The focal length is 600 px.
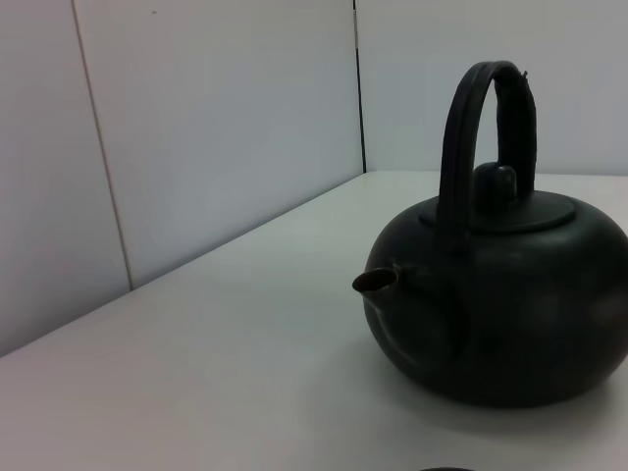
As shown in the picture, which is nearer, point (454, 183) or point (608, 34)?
point (454, 183)

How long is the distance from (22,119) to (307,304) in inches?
9.19

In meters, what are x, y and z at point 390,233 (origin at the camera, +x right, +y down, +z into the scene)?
(0.043, -0.003, 0.309)

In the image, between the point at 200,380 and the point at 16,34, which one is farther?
the point at 16,34

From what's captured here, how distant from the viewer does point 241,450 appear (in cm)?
28.2

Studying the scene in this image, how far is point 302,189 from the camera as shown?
0.696 meters

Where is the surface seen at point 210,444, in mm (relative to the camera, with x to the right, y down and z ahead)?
(-46, 99, 288)

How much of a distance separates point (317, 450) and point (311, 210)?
411 mm

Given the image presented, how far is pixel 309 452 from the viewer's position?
0.275 meters

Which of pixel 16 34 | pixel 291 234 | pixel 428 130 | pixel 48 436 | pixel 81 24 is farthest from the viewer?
pixel 428 130

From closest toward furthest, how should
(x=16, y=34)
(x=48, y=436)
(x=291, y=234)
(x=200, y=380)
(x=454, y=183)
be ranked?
(x=454, y=183), (x=48, y=436), (x=200, y=380), (x=16, y=34), (x=291, y=234)

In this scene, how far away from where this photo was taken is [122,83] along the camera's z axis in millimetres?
473

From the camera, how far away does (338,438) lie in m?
0.282

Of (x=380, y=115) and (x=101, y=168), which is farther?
(x=380, y=115)

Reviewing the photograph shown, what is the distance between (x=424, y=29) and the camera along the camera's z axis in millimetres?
718

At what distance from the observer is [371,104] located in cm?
78.2

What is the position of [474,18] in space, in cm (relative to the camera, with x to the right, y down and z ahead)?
(19.0, -25.0, 68.5)

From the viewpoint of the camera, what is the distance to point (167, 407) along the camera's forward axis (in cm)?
32.4

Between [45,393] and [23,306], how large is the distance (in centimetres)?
9.7

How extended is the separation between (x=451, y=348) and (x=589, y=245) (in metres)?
0.076

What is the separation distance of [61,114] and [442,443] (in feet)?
1.115

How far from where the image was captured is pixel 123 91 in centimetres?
47.5

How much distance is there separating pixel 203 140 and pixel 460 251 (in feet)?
1.133
